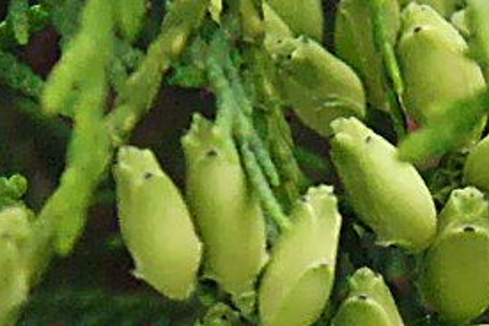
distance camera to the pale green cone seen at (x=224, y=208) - 15.9 centimeters
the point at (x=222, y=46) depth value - 16.8 centimeters
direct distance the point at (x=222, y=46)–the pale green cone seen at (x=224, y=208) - 1.4 centimeters
